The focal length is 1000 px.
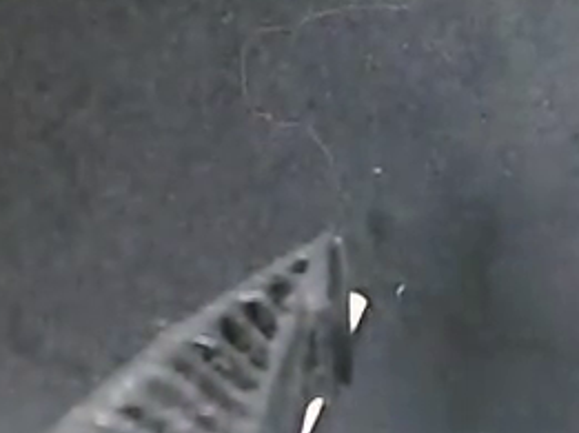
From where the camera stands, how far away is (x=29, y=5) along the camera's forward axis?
6.76 inches

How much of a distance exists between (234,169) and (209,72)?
0.017 m

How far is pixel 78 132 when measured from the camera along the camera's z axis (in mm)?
168

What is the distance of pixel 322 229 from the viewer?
165mm

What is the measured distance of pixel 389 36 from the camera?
6.73 inches

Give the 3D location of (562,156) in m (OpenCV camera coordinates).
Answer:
(0.046, -0.010, 0.167)

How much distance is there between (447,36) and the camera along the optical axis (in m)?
0.171

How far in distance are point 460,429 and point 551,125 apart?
5.3 cm

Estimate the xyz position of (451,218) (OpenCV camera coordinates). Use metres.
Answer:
(0.027, 0.000, 0.165)

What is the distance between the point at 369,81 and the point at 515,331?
48 millimetres

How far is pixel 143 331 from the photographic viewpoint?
0.162 meters

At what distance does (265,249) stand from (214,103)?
0.026m

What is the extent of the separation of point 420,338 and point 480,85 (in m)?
0.044

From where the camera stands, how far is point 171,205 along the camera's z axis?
0.166 meters

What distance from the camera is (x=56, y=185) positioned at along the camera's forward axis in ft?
0.546

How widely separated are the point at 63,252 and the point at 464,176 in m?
0.065

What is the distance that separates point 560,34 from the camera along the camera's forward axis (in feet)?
0.561

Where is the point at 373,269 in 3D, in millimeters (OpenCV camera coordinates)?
(14, 9, 164)
